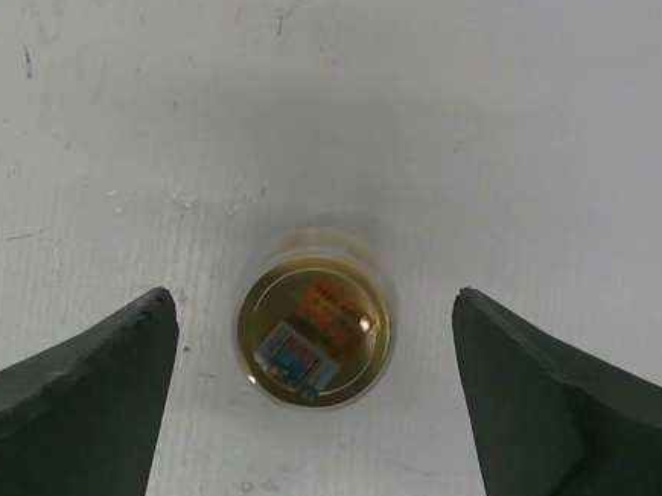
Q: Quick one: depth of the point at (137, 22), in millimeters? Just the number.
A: 232
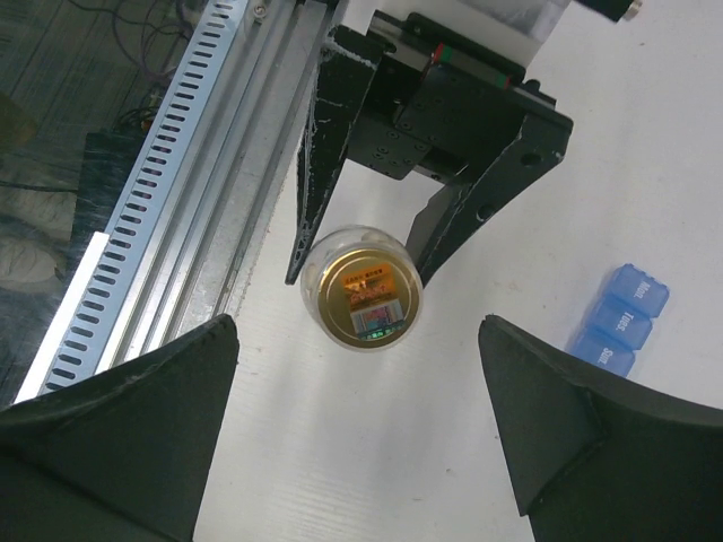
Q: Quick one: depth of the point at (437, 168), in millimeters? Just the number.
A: 235
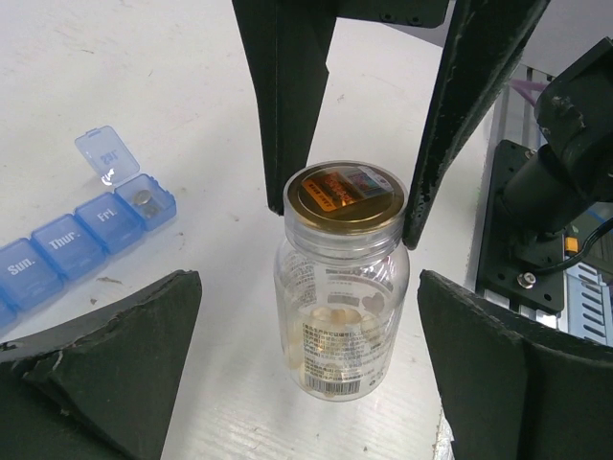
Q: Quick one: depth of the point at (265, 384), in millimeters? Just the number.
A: 229
